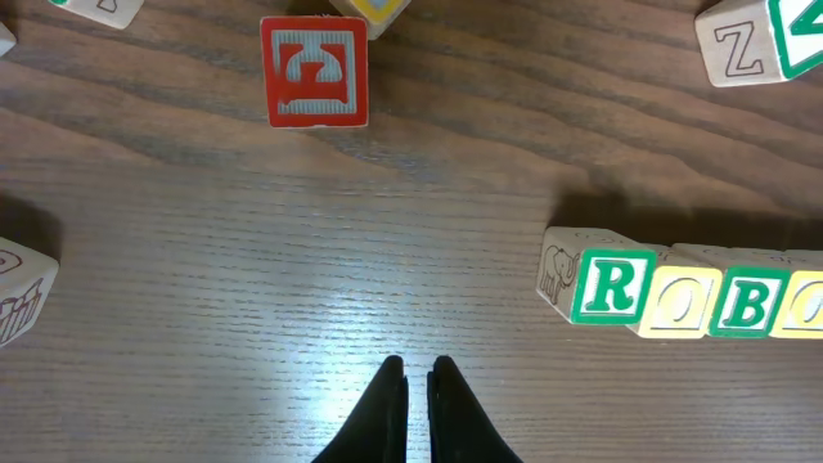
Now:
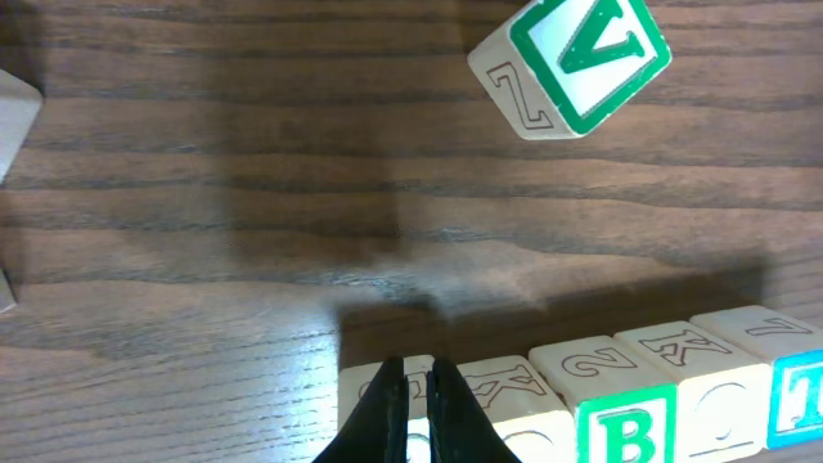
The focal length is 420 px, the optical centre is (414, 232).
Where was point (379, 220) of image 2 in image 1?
[605, 122]
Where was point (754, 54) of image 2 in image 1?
out of view
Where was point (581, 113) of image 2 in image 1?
[792, 64]
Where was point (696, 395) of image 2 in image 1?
[799, 285]
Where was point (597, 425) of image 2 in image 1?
[735, 286]
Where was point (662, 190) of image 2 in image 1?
[792, 148]
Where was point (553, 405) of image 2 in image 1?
[710, 266]
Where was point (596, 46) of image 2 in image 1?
[814, 21]
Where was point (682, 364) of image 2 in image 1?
[791, 265]
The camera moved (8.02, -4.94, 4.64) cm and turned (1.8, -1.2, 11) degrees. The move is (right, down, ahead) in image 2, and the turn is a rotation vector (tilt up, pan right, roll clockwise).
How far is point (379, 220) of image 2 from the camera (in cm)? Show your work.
Match in image 1: (605, 122)
Lens distortion: small
Without the rotation = (605, 122) rotated by (-1.8, 1.2, -11) degrees = (591, 100)
Parallax in x = 591 - 379 = 212 px
Pixels from centre = 591 - 414 = 177 px
Depth = (focal length · move right - pixels from centre · move ahead) / parallax = (420 · 8.02 - 177 · 4.64) / 212 = (3368.4 - 821.28) / 212 = 2547.12 / 212 = 12.0 cm
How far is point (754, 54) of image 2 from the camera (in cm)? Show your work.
Match in image 1: out of view, so can't triangulate
Depth ≈ 13.0 cm
